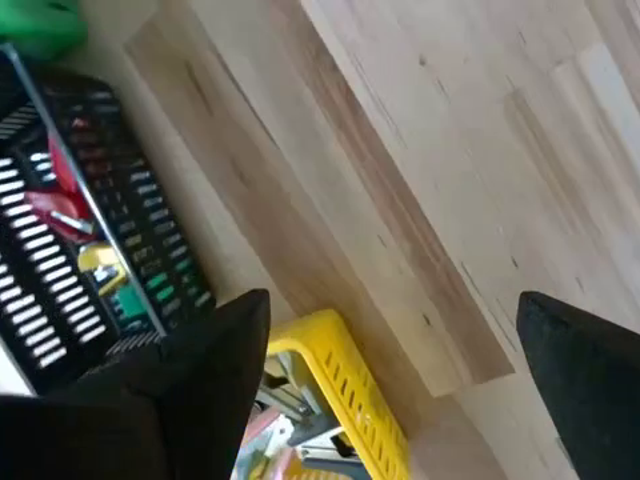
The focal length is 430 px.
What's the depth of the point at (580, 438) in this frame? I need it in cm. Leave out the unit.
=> 7.6
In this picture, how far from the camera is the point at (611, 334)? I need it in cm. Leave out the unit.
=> 7.4
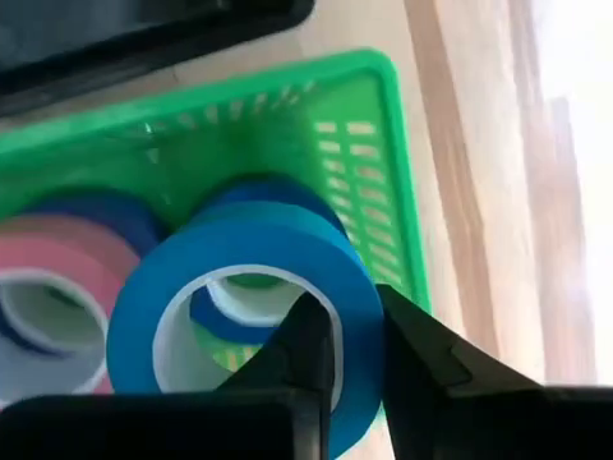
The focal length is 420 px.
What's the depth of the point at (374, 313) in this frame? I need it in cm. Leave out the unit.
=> 8.7
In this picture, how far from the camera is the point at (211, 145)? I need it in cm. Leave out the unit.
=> 15.1
